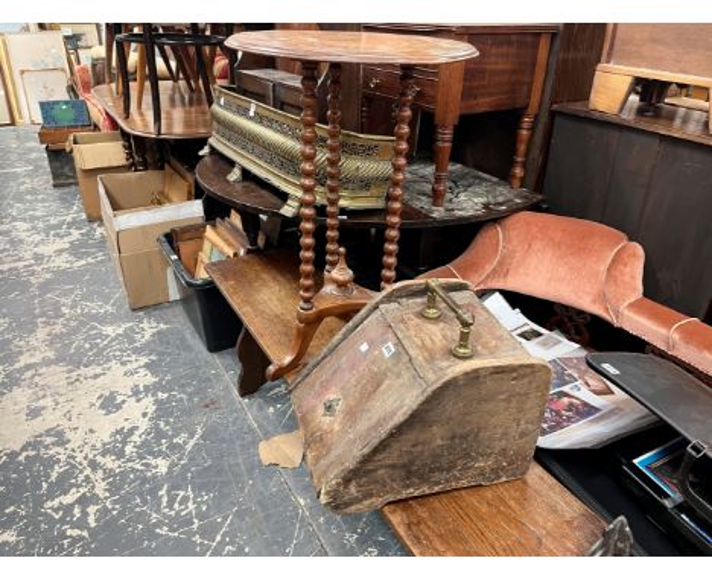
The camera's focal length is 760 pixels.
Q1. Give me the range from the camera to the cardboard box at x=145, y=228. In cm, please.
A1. 240.5 cm

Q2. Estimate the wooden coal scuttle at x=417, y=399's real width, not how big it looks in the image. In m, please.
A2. 0.365 m

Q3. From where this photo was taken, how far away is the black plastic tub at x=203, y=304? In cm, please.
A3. 220.5 cm

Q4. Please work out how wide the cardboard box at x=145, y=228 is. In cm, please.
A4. 43.9 cm

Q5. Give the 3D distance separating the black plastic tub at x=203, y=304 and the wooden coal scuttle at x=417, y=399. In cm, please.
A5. 109.0 cm

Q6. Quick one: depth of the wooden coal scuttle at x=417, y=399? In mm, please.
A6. 1275 mm

